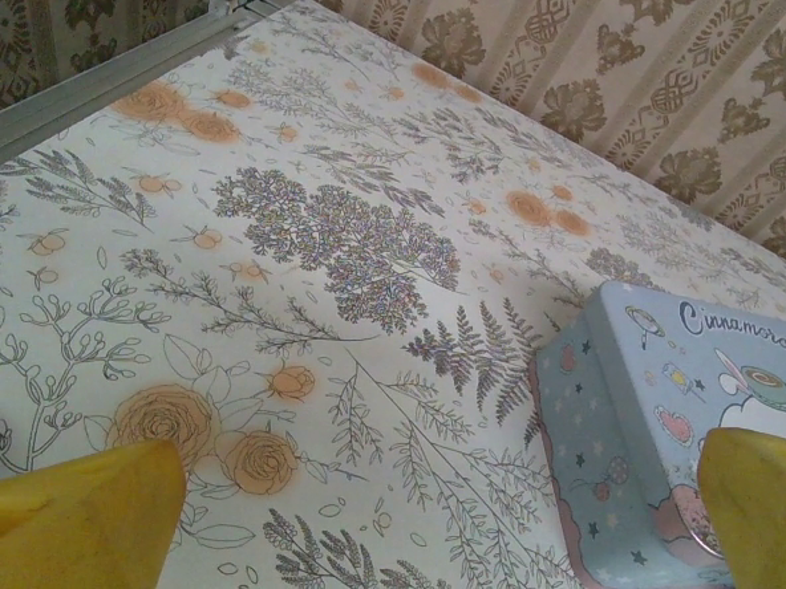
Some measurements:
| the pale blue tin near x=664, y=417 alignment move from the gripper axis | right 9.7 cm, down 7.8 cm |
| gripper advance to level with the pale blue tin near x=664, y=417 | 9.9 cm |
